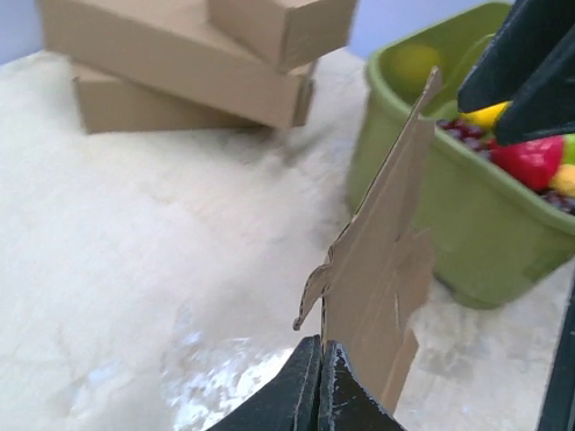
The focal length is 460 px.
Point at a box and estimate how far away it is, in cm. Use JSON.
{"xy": [290, 28], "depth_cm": 40.3}
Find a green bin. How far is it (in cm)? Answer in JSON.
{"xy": [499, 238], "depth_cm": 40.0}
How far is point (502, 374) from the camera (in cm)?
45.5
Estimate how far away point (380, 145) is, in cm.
42.3
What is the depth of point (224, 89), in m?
0.46
